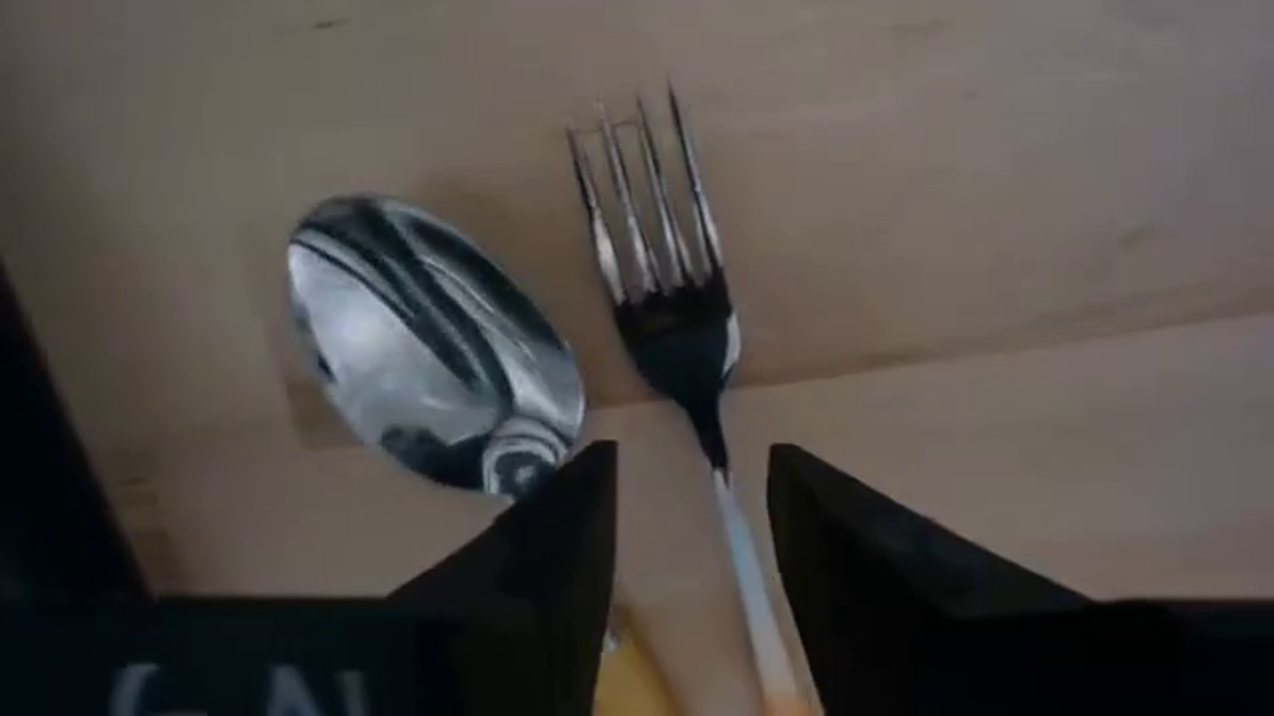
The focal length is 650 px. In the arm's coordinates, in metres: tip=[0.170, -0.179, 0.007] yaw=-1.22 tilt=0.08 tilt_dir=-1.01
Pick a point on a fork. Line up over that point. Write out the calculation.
Fork: at (657, 299)
Where the gripper would land: (687, 435)
Offset right in the image ≈ -0.005 m
Offset up in the image ≈ 0.026 m
Image right, in the arm's axes = (cos(yaw), sin(yaw)) = (cos(-1.22), sin(-1.22)) = (0.344, -0.939)
Image up, in the arm's axes = (-sin(yaw), cos(yaw)) = (0.939, 0.344)
Move = offset right × image right + offset up × image up = -0.005 × (0.344, -0.939) + 0.026 × (0.939, 0.344) = (0.023, 0.014) m
New position = tip + move = (0.170, -0.179) + (0.023, 0.014) = (0.193, -0.165) m
Distance to move = √(0.023² + 0.014²) = 0.027 m
Lined up before moving (within 0.02 m)? 0.027 ≥ 0.02, so no
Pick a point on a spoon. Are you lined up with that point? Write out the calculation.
Spoon: at (430, 368)
Where the gripper would land: (687, 435)
Offset right in the image ≈ -0.045 m
Offset up in the image ≈ 0.017 m
Image right, in the arm's axes = (cos(yaw), sin(yaw)) = (cos(-1.22), sin(-1.22)) = (0.344, -0.939)
Image up, in the arm's axes = (-sin(yaw), cos(yaw)) = (0.939, 0.344)
Move = offset right × image right + offset up × image up = -0.045 × (0.344, -0.939) + 0.017 × (0.939, 0.344) = (0.000, 0.048) m
New position = tip + move = (0.170, -0.179) + (0.000, 0.048) = (0.170, -0.131) m
Distance to move = √(0.000² + 0.048²) = 0.048 m
Lined up (within 0.02 m)? 0.048 ≥ 0.02, so no
